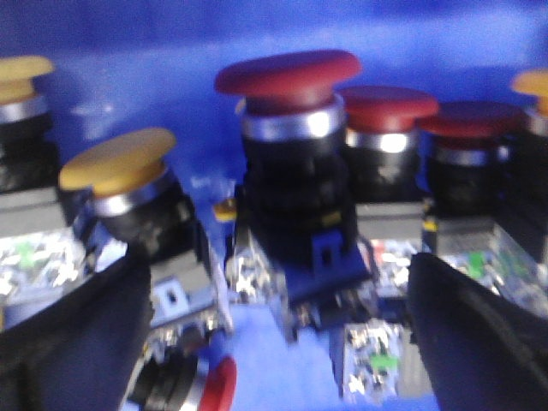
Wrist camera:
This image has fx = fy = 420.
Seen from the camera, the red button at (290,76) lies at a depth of 11cm.
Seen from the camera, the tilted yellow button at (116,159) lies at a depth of 12cm.
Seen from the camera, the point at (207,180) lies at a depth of 16cm.
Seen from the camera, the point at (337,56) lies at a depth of 12cm.
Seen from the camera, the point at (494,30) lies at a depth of 16cm.
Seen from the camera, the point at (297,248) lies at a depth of 13cm.
